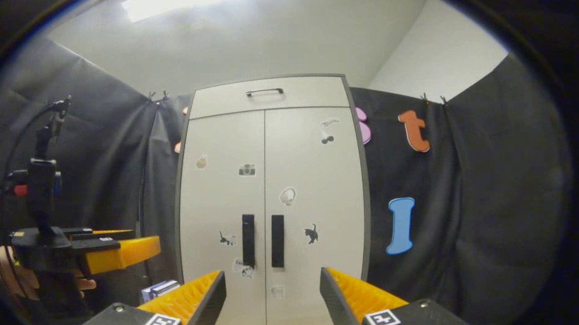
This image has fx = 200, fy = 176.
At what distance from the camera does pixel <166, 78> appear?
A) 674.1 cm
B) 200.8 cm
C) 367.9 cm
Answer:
B)
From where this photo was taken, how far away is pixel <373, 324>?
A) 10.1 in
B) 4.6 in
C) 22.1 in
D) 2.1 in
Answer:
D)
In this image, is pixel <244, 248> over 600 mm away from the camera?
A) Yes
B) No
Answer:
B)
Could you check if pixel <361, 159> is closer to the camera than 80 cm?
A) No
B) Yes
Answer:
B)
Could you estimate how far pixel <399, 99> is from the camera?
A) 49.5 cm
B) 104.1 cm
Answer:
B)
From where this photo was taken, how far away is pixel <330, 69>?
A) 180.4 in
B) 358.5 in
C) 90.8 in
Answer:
C)
